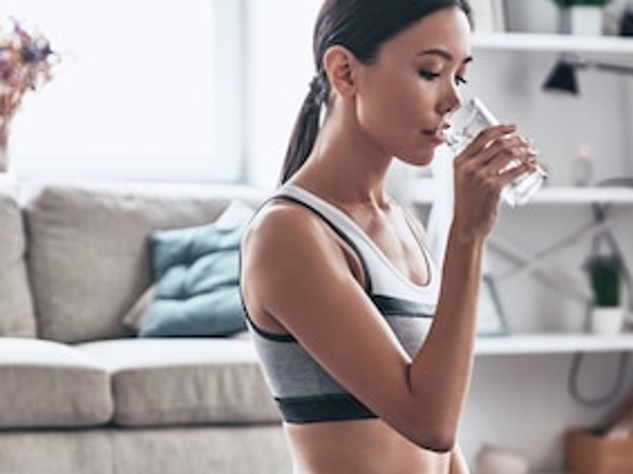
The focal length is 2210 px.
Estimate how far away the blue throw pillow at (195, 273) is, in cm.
527.0
